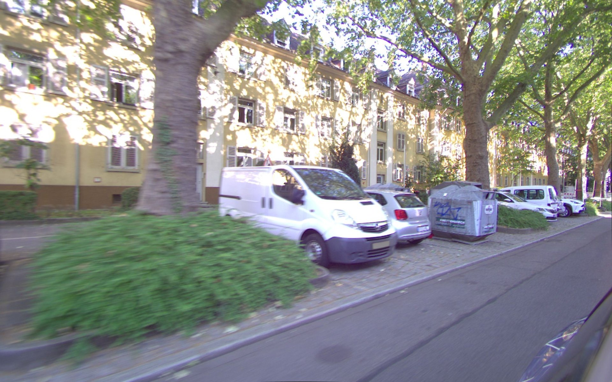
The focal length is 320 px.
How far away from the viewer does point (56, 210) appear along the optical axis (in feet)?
39.6

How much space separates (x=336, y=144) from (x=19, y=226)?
16618mm

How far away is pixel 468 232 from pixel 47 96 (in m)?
17.0

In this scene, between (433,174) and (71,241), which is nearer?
(71,241)

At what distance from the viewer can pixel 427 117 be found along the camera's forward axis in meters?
33.6

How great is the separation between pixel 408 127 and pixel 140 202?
29.7 metres

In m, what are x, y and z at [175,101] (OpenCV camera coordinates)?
(-1.97, -1.29, 4.93)

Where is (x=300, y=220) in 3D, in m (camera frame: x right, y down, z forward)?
(-0.03, 0.61, 6.10)

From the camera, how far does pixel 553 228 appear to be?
12397 millimetres

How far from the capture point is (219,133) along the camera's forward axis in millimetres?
18081

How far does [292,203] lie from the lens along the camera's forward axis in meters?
6.26

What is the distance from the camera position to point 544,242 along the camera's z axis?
9.59 meters

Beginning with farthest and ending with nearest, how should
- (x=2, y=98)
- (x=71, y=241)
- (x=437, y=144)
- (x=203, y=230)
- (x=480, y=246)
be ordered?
(x=437, y=144) → (x=2, y=98) → (x=480, y=246) → (x=203, y=230) → (x=71, y=241)

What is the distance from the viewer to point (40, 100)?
13.1 m

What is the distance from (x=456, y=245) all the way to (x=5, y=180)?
16.4 meters

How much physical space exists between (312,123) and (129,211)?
1893 cm

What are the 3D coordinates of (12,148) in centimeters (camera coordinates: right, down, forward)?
(-1149, -148, 1258)

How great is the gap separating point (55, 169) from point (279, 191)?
1206 cm

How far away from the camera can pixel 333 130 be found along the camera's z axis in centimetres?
2428

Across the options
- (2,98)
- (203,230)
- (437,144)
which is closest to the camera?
(203,230)

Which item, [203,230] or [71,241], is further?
[203,230]

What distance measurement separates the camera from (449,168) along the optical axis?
30007 mm

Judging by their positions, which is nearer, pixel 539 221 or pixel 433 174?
pixel 539 221
